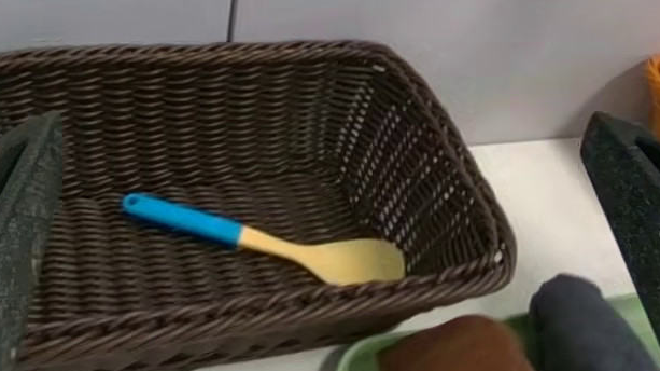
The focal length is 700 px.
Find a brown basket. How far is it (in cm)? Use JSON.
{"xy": [295, 136], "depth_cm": 48.8}
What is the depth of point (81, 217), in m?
0.448
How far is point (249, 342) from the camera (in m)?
0.379
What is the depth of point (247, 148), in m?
0.480
